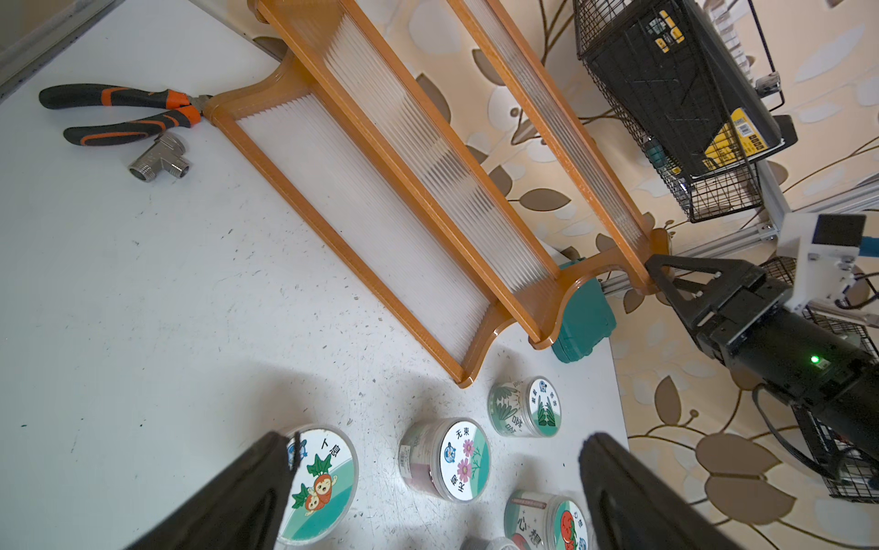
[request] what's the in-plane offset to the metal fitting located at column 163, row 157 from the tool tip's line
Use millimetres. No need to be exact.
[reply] left 300 / up 44
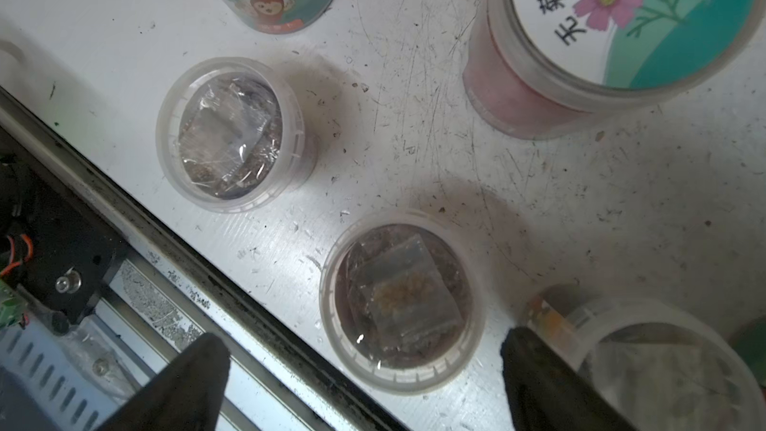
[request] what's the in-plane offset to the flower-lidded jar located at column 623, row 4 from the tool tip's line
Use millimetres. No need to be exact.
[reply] right 89 / up 86
